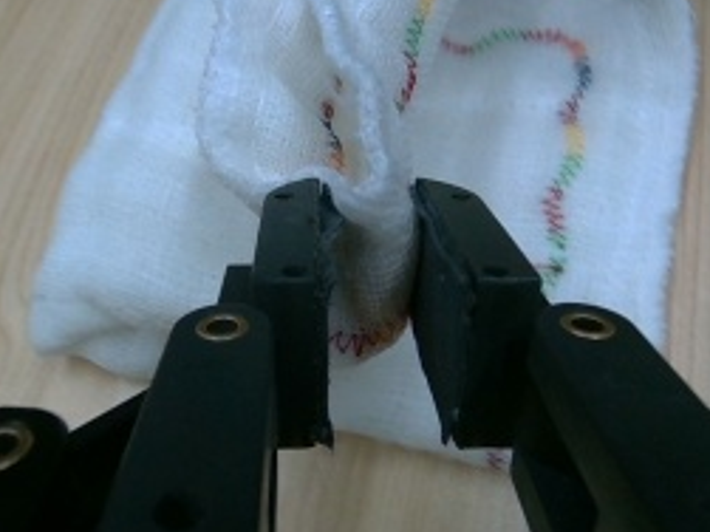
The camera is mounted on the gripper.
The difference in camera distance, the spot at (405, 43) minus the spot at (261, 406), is 5 centimeters.
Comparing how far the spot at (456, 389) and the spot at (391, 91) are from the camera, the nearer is the spot at (456, 389).
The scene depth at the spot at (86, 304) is 14 centimeters.
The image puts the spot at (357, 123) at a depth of 10 centimeters.
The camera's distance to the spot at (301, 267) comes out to 8 centimeters.
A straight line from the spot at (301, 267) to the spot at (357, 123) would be 3 centimeters long.
